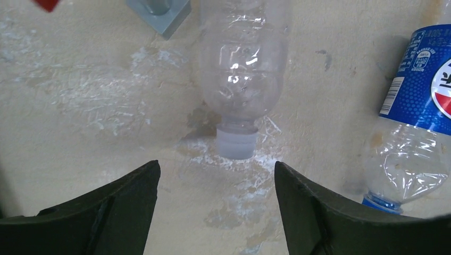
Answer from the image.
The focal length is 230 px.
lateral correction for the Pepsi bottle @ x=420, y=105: 6.1 inches right
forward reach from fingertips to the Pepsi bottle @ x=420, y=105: 1.9 inches
